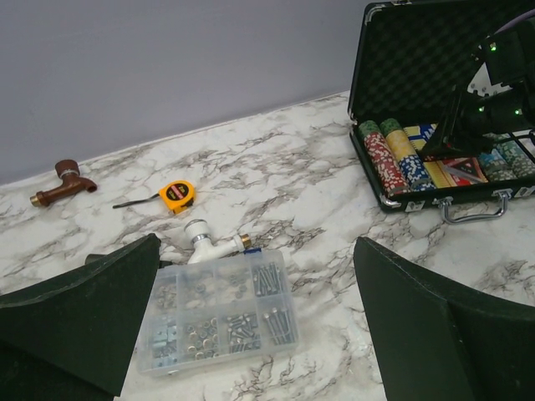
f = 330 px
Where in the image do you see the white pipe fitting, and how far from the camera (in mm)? (208, 241), 508 millimeters
